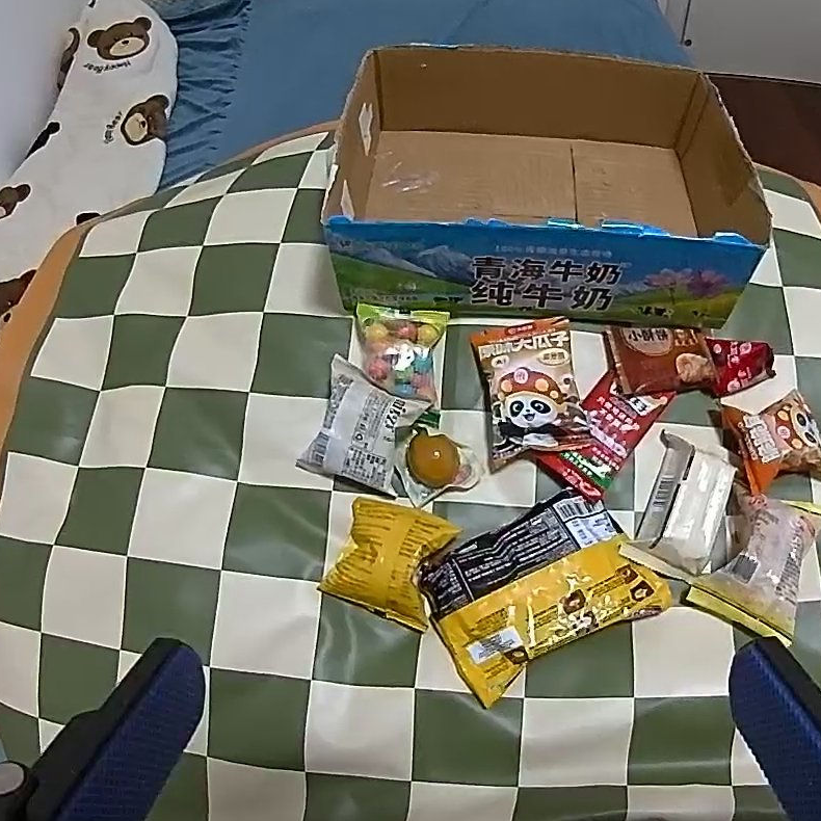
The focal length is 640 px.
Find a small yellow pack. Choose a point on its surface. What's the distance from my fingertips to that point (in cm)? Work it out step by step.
Where the fingertips would meet: at (475, 629), depth ≈ 13.1 cm
Small yellow pack: at (383, 557), depth ≈ 46.0 cm
Forward = object depth − fingertip depth = 46.0 − 13.1 = 32.9 cm
Right of the fingertips ≈ -6.7 cm
Down from the fingertips ≈ 3.5 cm
Distance = √(forward² + right² + down²) = √(32.9² + (-6.7)² + 3.5²) = 33.8 cm
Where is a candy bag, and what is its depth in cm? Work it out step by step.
Location: (398, 350)
Edges: (358, 352), (440, 361)
Apparent size = √((440 − 358)² + (361 − 352)²) = 82 px
True size ≈ 6.8 cm
Depth = focal length × true size / apparent size = 640 × 6.8 / 82 = 53.1 cm
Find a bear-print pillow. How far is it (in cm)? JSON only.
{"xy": [75, 163], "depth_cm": 106.3}
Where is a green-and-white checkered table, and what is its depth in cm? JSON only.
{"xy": [151, 477], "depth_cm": 48.7}
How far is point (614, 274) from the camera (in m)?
0.475
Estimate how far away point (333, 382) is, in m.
0.486
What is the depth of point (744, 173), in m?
0.485
